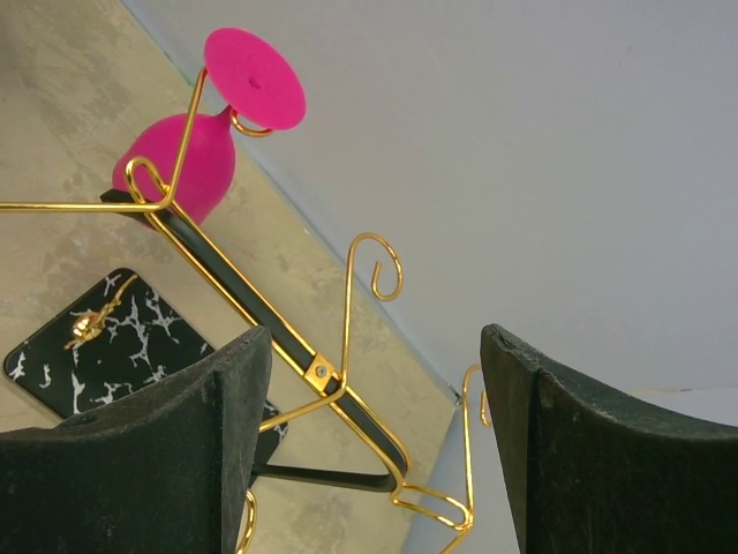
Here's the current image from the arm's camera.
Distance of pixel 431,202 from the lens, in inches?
Looks like 22.6 in.
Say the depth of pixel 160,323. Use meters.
About 0.470 m.
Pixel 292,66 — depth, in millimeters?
Roughly 527 mm from the viewpoint.
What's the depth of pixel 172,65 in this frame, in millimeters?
Its depth is about 571 mm.
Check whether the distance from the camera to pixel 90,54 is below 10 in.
no
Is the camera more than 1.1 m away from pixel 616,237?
no
